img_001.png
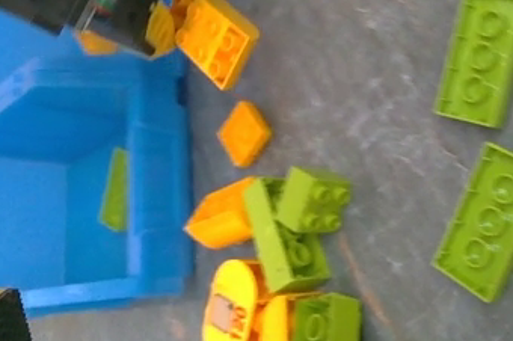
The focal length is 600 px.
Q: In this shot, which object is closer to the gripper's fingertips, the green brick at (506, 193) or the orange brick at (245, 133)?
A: the green brick
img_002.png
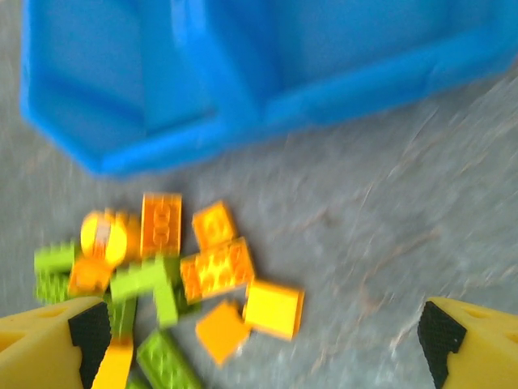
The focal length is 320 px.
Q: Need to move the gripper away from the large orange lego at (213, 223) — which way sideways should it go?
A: right
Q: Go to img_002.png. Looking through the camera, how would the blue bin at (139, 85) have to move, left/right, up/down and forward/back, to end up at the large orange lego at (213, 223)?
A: 8.8 cm to the right, then 13.7 cm down, then 6.7 cm back
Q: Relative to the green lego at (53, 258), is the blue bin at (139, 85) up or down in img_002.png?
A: up
